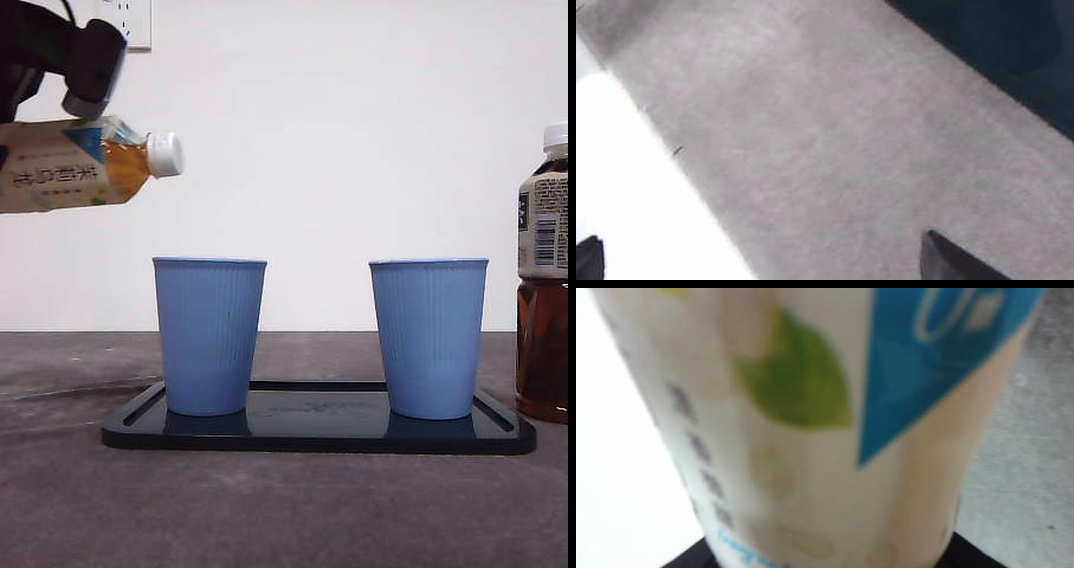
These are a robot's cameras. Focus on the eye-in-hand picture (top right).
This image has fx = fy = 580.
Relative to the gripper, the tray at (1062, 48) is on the right.
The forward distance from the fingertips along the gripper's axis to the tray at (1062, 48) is 24 centimetres.
